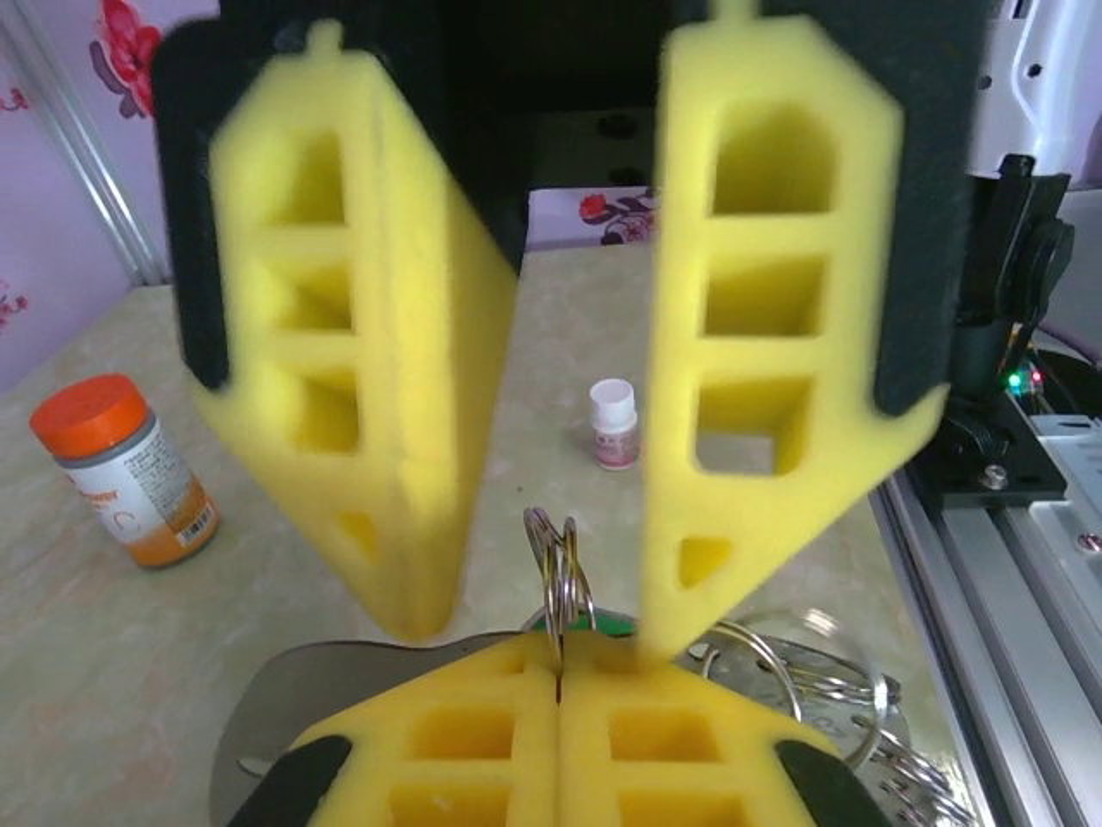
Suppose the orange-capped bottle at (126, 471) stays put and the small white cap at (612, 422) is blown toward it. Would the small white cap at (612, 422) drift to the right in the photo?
No.
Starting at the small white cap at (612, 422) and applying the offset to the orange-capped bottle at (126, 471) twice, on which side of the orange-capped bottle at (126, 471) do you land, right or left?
Left.
